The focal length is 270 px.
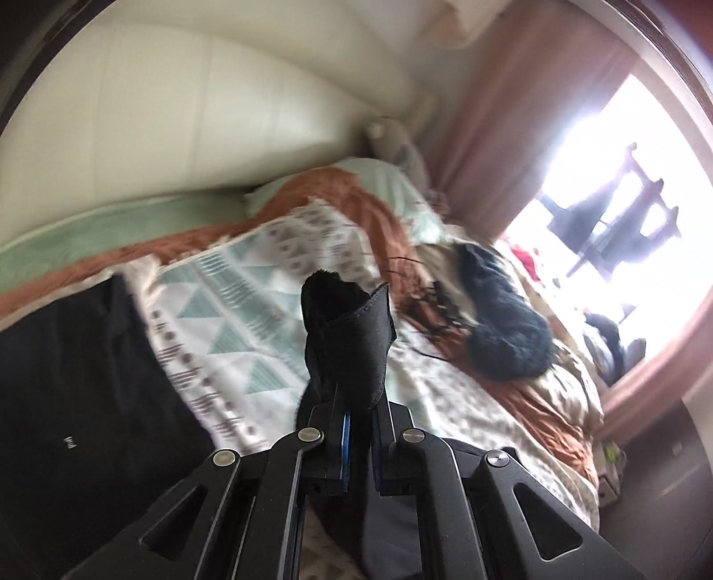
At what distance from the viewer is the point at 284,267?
0.567 m

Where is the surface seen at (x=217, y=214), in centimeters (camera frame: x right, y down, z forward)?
(-35.0, -23.9, 59.3)

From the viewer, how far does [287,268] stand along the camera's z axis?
569mm

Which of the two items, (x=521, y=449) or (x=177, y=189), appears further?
(x=521, y=449)

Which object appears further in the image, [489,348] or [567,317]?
[567,317]

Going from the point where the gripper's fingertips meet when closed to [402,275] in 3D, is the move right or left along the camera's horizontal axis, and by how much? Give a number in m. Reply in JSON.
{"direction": "right", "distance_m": 0.120}

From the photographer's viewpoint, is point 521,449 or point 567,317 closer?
point 521,449

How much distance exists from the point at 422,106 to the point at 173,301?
1.368 meters

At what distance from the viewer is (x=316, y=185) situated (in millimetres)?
674

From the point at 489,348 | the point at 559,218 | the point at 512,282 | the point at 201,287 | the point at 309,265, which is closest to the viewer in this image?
the point at 201,287

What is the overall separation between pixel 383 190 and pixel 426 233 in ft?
0.607

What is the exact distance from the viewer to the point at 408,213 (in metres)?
0.773

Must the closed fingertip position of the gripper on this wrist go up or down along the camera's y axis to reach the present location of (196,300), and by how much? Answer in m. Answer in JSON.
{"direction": "up", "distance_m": 0.051}

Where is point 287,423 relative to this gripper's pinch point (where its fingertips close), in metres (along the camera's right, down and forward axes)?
(-0.101, 0.128, 0.236)

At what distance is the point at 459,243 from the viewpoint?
97.5 centimetres

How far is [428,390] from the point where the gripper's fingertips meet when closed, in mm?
489

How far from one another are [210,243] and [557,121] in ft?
4.951

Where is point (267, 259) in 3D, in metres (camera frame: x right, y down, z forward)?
(-0.189, -0.107, 0.550)

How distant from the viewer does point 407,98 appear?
3.154 ft

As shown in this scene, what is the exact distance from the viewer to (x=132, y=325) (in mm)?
258

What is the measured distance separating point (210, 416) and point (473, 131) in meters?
1.488

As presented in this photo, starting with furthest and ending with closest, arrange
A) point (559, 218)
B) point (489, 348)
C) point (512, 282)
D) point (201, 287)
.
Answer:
1. point (559, 218)
2. point (512, 282)
3. point (489, 348)
4. point (201, 287)

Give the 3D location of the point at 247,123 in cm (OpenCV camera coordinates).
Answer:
(-25.4, -43.4, 49.3)

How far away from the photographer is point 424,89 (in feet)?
3.312

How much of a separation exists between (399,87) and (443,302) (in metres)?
0.916

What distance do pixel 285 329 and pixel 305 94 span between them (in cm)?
63.1

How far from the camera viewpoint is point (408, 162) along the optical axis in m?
0.908
